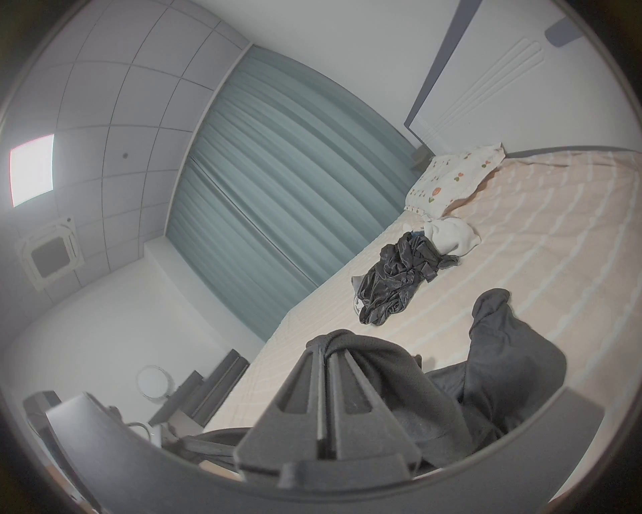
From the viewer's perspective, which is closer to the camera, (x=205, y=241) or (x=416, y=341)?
(x=416, y=341)

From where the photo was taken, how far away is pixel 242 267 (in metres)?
2.29

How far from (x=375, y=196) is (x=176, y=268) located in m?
3.25

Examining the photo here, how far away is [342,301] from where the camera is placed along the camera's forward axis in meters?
0.88

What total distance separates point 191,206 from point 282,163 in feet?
5.46

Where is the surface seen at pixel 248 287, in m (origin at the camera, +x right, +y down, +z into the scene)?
(-1.049, 0.444, 2.400)

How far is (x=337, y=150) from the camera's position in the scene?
1463 mm

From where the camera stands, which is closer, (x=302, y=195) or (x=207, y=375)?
(x=302, y=195)

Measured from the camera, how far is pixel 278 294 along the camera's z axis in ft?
7.50

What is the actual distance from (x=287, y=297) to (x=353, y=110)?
2.25 m

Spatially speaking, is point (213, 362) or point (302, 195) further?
point (213, 362)

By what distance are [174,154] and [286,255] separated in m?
2.12

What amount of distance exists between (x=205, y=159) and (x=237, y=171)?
0.61m

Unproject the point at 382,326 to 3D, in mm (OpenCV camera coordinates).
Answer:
(183, 203, 475)

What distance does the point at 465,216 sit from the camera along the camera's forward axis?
0.48 m

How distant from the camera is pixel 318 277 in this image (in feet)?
6.61

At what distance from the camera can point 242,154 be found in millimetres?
1694

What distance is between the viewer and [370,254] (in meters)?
1.14

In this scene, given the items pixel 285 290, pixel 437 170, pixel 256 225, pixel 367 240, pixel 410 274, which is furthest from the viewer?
pixel 285 290

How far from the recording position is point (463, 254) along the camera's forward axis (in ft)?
1.25

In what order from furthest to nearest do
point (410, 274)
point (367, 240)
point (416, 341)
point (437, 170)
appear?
point (367, 240), point (437, 170), point (410, 274), point (416, 341)

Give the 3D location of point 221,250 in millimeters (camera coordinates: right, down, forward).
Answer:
(-1417, -100, 2285)

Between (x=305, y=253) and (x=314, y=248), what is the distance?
123 mm
